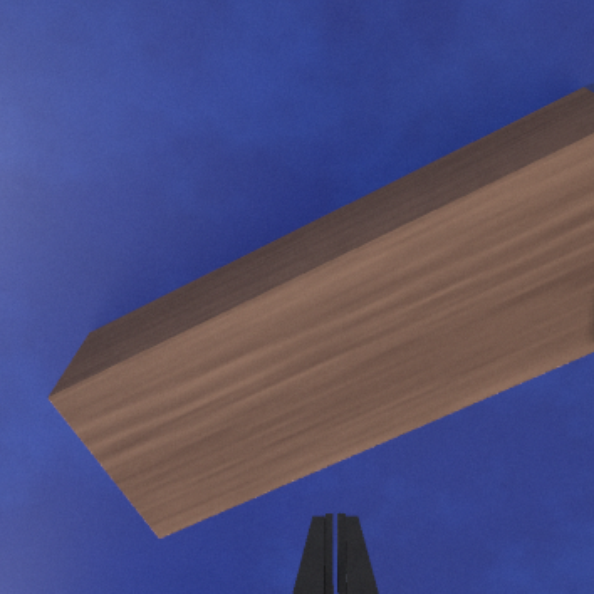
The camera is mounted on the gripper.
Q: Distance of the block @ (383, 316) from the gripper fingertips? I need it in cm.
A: about 6.7 centimetres
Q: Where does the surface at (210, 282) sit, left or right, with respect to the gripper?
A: left
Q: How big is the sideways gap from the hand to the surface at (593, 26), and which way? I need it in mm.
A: right by 73 millimetres
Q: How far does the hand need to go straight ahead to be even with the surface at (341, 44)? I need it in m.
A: about 0.102 metres
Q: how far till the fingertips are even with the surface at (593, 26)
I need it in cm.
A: about 10.2 centimetres
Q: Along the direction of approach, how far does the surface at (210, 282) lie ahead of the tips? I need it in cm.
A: about 9.3 centimetres
